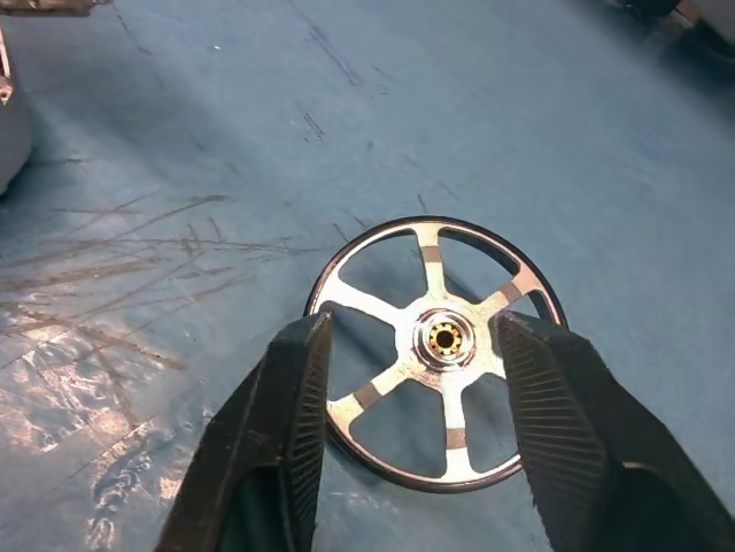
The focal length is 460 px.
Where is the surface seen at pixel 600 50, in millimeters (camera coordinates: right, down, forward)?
(194, -183, 361)

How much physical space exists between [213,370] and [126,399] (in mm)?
25

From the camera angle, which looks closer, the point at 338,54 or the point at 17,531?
the point at 17,531

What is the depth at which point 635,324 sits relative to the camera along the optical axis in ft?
0.720

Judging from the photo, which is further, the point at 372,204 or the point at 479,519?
the point at 372,204

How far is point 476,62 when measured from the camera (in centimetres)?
28.9

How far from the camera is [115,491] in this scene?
0.120m

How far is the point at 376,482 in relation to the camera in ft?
0.468

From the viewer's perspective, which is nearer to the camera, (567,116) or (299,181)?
(299,181)

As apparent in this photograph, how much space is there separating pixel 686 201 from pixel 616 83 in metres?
0.112

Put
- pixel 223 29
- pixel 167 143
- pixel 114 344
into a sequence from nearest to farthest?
pixel 114 344 < pixel 167 143 < pixel 223 29

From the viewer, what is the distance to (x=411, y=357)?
136 millimetres

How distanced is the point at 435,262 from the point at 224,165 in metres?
0.097

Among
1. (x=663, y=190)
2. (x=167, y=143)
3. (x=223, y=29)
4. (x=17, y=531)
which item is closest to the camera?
(x=17, y=531)

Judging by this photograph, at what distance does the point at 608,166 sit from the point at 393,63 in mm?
148

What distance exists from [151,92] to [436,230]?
13.5 cm

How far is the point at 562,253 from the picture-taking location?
0.744 ft

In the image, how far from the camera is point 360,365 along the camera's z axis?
0.526ft

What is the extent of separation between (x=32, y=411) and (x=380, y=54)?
0.236 metres

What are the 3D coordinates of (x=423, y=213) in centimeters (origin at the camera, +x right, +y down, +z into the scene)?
(2.9, -2.9, 20.8)

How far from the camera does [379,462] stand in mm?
130

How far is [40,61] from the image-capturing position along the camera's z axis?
0.180 metres

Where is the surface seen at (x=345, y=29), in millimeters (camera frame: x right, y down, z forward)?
(-8, -143, 260)
